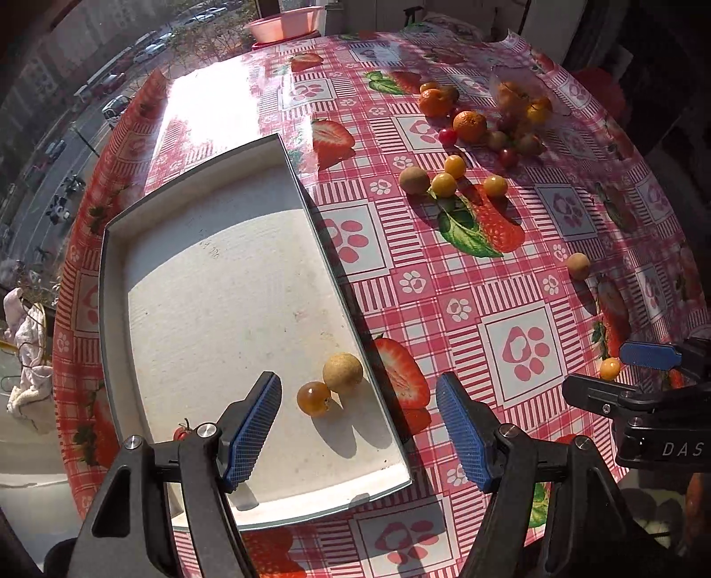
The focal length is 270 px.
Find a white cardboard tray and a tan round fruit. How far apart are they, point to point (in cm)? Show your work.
White cardboard tray: at (218, 287), depth ≈ 19.9 cm
Tan round fruit: at (341, 370), depth ≈ 16.0 cm
Difference across the image ≈ 11.4 cm
Depth difference = 19.9 − 16.0 = 3.9 cm
Distance = √(difference across the image² + depth difference²) = √(11.4² + 3.9²) = 12.0 cm
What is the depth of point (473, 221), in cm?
21.8
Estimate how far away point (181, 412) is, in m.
0.17
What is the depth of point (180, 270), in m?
0.20
